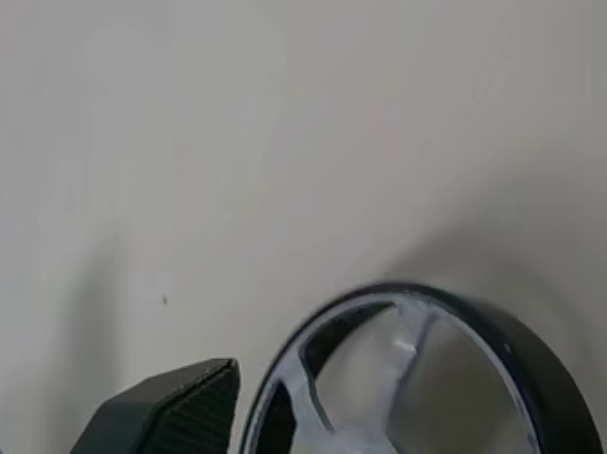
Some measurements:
Q1. What's the camera depth reading for the point at (539, 370) (inches)?
A1. 4.1 inches.

Q2. the depth at the point at (550, 399) (inches)?
A2. 3.9 inches.

Q3. Estimate the true distance between the point at (595, 274) and the point at (99, 328). Report lengths in inches.
A3. 7.7 inches.

Q4. is the point at (99, 328) further away than 20 inches from cam
A4. No.

Q5. The point at (150, 418) is less than 2 inches from camera, true?
A5. No.

Q6. how far is it the point at (150, 418) to the point at (539, 370)
Report lengths in inches.
A6. 2.4 inches.

